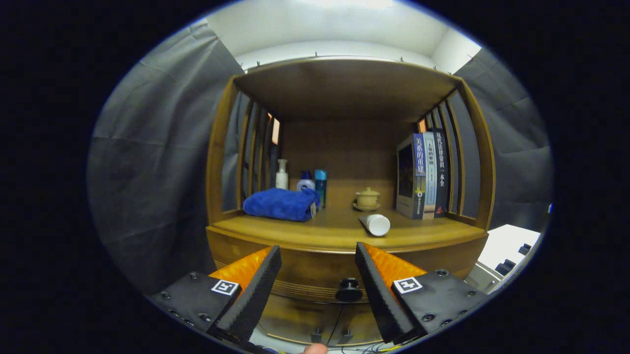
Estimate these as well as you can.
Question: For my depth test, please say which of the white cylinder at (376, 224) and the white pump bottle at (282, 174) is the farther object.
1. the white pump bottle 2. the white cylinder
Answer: 1.

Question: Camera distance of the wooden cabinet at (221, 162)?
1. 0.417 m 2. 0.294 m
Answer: 2.

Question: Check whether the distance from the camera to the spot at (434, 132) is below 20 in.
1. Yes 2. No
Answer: 1.

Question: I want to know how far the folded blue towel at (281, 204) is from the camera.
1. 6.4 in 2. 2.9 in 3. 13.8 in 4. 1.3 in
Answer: 3.

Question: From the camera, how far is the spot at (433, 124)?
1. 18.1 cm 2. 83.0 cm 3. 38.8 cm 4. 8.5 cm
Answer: 3.

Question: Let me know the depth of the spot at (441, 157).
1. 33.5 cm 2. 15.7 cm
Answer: 1.

